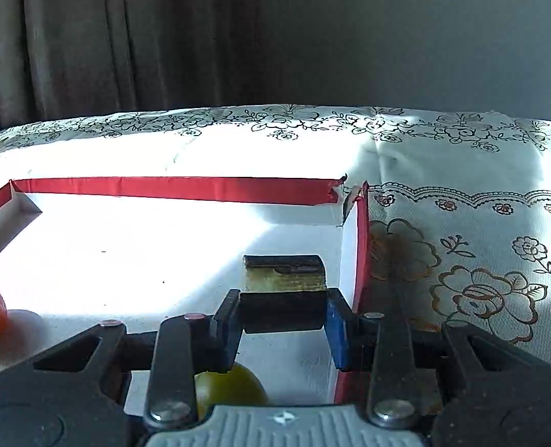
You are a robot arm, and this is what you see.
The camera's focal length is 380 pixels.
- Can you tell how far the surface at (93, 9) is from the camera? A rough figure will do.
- Approximately 692 millimeters
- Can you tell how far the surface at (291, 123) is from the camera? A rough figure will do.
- Approximately 465 millimeters
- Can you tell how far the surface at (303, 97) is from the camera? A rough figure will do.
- Approximately 1181 millimeters
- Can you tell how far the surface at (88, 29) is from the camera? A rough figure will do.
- Approximately 700 millimeters
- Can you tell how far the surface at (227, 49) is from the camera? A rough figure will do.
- Approximately 1126 millimeters
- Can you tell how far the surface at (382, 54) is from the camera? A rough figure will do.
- Approximately 990 millimeters
